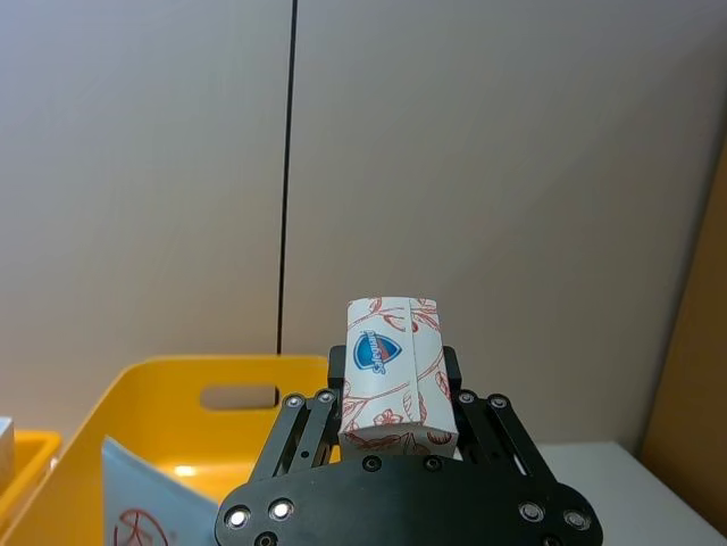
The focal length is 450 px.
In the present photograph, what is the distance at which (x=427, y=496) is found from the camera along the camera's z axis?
0.365ft

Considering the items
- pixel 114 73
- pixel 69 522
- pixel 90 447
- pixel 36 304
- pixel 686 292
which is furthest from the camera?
pixel 686 292

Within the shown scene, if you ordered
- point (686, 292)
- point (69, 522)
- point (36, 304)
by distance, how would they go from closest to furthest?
point (69, 522), point (36, 304), point (686, 292)

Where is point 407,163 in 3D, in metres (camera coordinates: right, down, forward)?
(0.040, -0.104, 0.423)

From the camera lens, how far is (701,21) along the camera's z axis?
16.85 inches

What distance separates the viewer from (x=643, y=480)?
492 millimetres

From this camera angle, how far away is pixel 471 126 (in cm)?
42.3

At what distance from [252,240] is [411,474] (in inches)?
13.24

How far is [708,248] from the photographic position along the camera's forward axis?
0.467m

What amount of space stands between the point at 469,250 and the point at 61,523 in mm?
388

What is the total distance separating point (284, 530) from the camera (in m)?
0.105

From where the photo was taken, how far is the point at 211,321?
0.434 m

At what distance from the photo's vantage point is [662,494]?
474mm

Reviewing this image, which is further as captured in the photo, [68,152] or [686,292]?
[686,292]

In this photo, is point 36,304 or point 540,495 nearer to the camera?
point 540,495

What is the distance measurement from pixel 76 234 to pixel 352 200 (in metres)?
0.249

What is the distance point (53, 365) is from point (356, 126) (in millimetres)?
364

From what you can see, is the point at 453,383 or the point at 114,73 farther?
the point at 114,73

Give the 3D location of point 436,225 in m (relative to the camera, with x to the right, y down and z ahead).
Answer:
(0.071, -0.047, 0.444)

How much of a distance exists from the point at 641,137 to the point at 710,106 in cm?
8.0

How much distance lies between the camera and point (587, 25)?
1.357 feet

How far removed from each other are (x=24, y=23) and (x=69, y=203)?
0.140 m

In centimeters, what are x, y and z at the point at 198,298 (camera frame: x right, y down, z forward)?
(-16.0, 2.4, 42.6)
